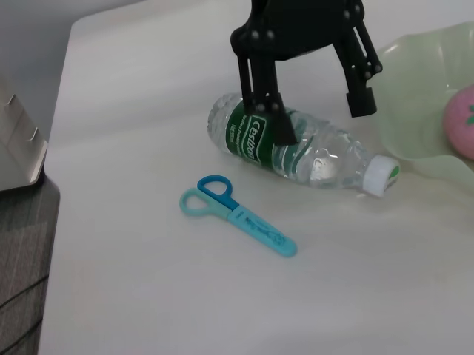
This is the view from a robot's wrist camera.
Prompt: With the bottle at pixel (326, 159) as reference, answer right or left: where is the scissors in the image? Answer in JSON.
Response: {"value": "left"}

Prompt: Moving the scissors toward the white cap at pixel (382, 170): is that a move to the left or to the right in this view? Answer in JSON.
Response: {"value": "right"}

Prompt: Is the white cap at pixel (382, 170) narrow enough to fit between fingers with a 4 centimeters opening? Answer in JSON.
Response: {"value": true}

